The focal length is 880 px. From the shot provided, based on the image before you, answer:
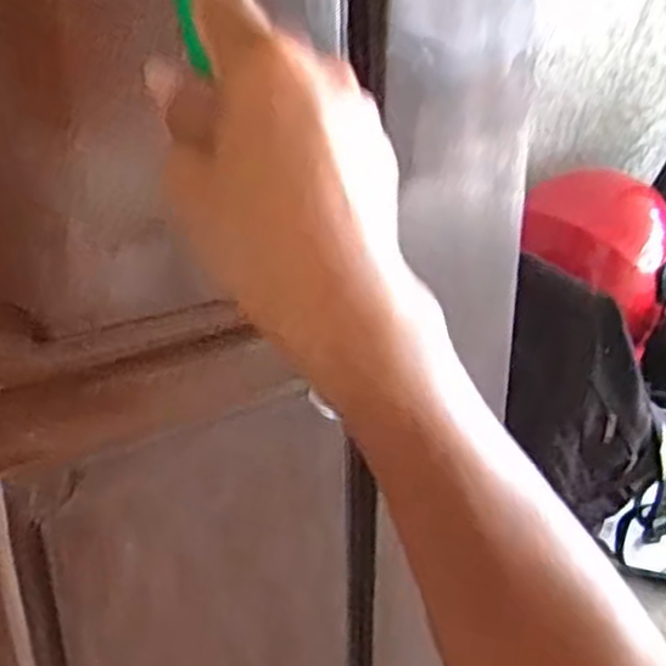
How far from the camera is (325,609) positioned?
625mm

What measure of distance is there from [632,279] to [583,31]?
375mm

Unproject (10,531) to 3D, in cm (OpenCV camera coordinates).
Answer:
(-16.8, 10.4, 45.8)

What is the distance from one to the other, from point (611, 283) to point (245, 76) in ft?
3.564

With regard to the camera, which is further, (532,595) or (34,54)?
(34,54)

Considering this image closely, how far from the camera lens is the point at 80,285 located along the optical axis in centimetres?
43.7

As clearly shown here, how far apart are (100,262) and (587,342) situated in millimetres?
710

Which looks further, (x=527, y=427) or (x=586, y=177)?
(x=586, y=177)

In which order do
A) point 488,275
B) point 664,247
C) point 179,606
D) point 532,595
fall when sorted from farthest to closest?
point 664,247 → point 488,275 → point 179,606 → point 532,595

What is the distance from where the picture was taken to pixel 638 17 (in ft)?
4.544

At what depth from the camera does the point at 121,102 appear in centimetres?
41.9

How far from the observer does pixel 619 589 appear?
315 mm

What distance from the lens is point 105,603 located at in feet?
1.649

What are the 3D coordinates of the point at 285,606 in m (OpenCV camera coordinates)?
(-0.033, 0.192, 0.602)

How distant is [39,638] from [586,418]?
28.17 inches

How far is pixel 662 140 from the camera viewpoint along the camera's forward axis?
160.5cm

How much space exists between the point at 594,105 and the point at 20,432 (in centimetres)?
119.8

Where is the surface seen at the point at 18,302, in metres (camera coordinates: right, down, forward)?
(-0.148, -0.014, 0.424)

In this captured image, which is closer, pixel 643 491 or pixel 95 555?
pixel 95 555

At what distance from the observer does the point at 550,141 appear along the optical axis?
4.485ft

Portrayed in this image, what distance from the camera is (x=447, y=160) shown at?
21.99 inches

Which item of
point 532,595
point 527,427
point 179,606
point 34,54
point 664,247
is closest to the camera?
point 532,595

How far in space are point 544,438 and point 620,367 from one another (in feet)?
0.425
